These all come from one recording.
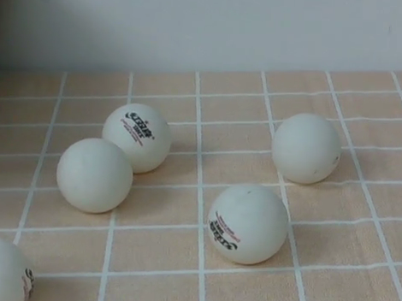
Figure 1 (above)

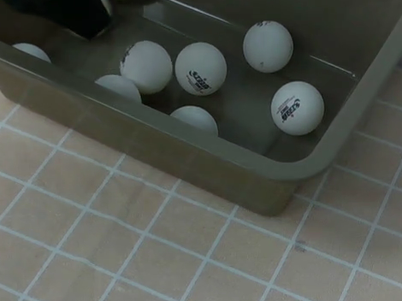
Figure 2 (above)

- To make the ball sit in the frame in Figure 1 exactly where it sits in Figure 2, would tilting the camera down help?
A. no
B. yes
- B
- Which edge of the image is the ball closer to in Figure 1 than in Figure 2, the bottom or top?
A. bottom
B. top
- A
